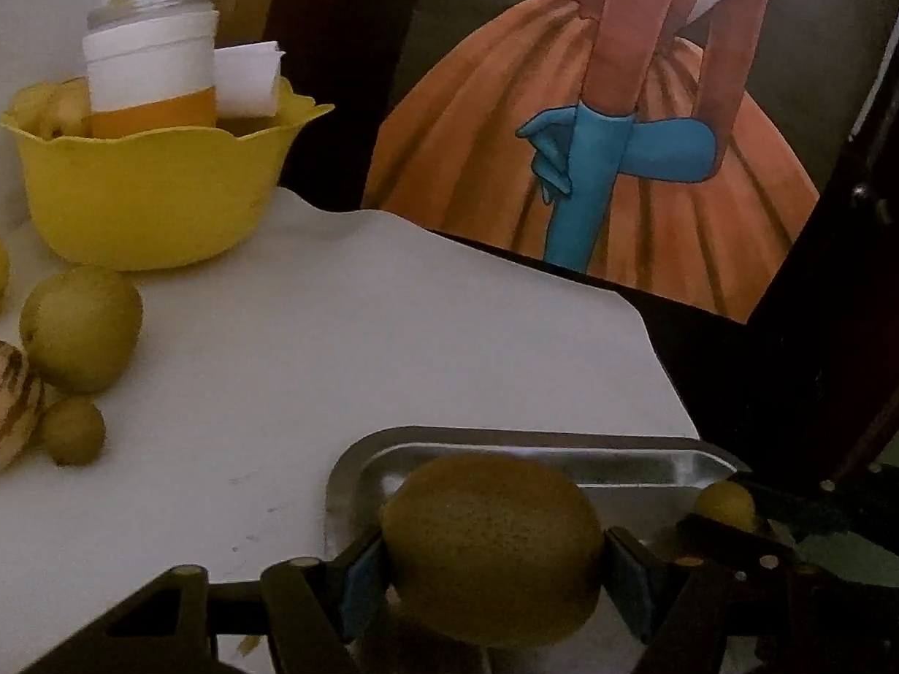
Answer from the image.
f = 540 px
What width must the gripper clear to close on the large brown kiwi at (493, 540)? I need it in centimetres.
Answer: 5.5
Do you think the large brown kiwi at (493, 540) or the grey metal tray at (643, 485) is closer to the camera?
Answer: large brown kiwi
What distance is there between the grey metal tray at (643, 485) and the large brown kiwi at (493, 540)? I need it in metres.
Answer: 0.143
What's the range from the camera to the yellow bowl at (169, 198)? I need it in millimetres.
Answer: 222
